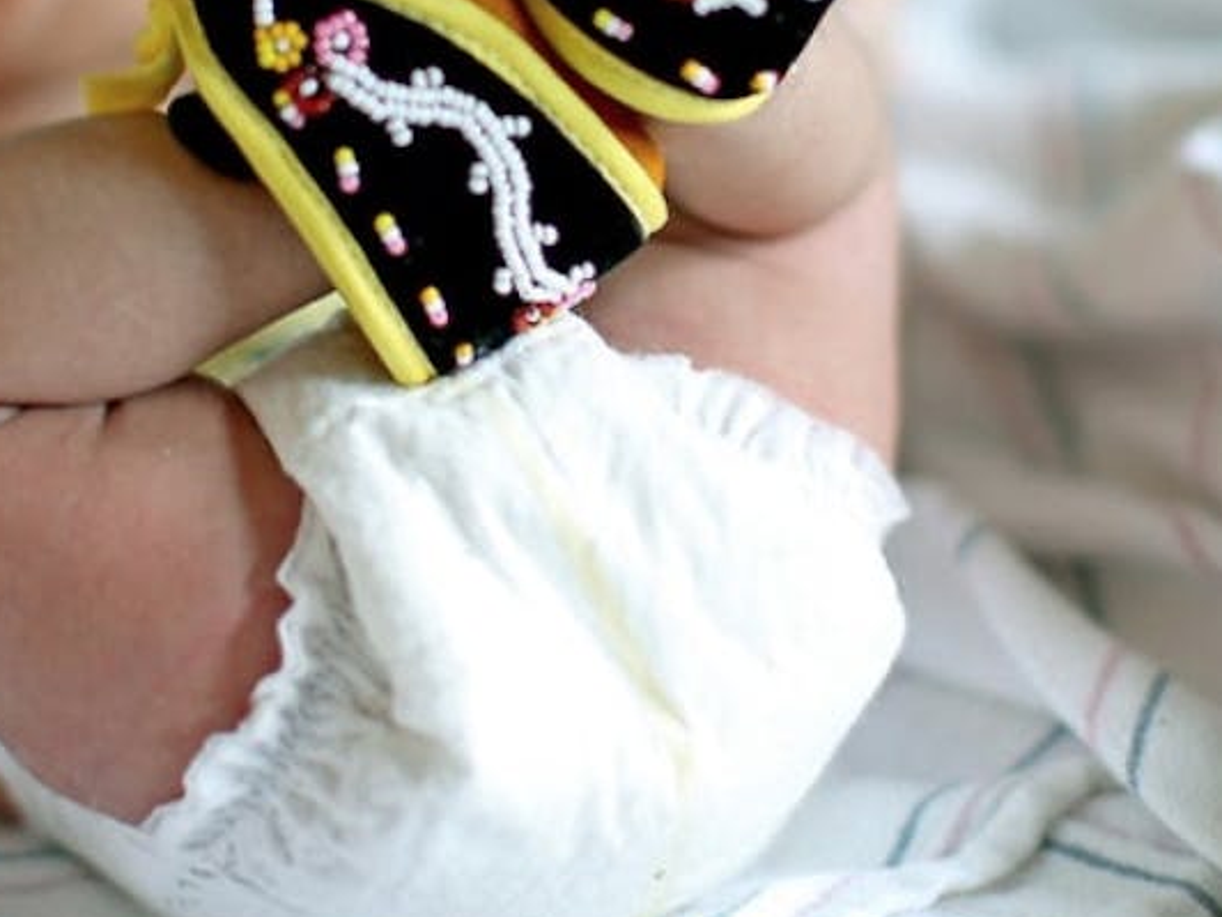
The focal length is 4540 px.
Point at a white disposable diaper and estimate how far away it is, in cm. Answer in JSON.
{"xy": [515, 656], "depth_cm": 54.1}
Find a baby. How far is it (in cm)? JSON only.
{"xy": [366, 274], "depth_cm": 54.2}
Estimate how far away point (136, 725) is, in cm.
55.5
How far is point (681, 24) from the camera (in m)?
0.526
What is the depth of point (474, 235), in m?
0.541
